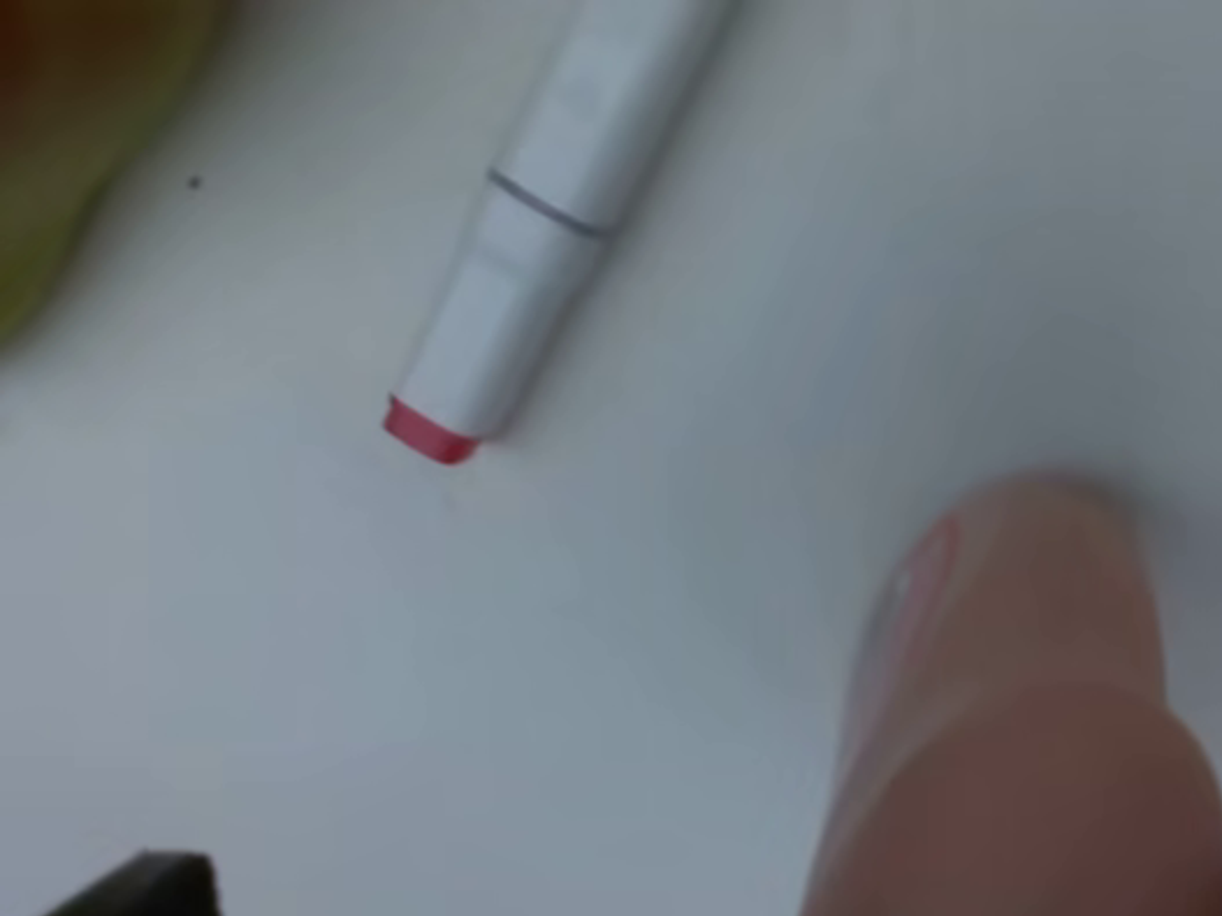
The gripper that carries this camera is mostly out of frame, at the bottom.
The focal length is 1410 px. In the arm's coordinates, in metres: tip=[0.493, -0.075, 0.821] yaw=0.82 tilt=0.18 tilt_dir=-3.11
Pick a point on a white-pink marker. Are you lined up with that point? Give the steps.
White-pink marker: at (569, 209)
Spot straight below the gripper: (777, 913)
Gap right in the picture ≈ -0.033 m
Gap up in the picture ≈ 0.056 m
Picture right, in the arm's axes = (cos(yaw), sin(yaw)) = (cos(0.82), sin(0.82)) = (0.682, 0.731)
Picture up, in the arm's axes = (-sin(yaw), cos(yaw)) = (-0.731, 0.682)
Move = gap right × picture right + gap up × picture up = -0.033 × (0.682, 0.731) + 0.056 × (-0.731, 0.682) = (-0.063, 0.014) m
Target = tip + move = (0.493, -0.075) + (-0.063, 0.014) = (0.430, -0.061) m
Distance to move = √((-0.063)² + 0.014²) = 0.065 m
Lined up (within 0.02 m)? 0.065 ≥ 0.02, so no
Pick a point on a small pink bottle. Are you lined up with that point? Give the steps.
Small pink bottle: at (1021, 812)
Spot straight below the gripper: (777, 913)
Gap right in the picture ≈ 0.020 m
Gap up in the picture ≈ 0.013 m
Picture right, in the arm's axes = (cos(yaw), sin(yaw)) = (cos(0.82), sin(0.82)) = (0.682, 0.731)
Picture up, in the arm's axes = (-sin(yaw), cos(yaw)) = (-0.731, 0.682)
Move = gap right × picture right + gap up × picture up = 0.020 × (0.682, 0.731) + 0.013 × (-0.731, 0.682) = (0.004, 0.023) m
Target = tip + move = (0.493, -0.075) + (0.004, 0.023) = (0.497, -0.052) m
Distance to move = √(0.004² + 0.023²) = 0.023 m
Lined up (within 0.02 m)? 0.023 ≥ 0.02, so no
